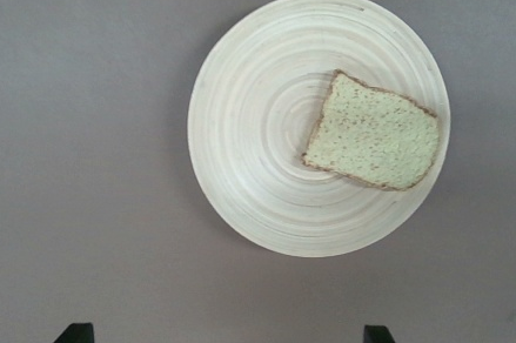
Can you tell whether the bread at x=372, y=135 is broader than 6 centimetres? Yes
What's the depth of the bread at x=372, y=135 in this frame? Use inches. 20.8 inches
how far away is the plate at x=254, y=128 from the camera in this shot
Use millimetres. 544 millimetres
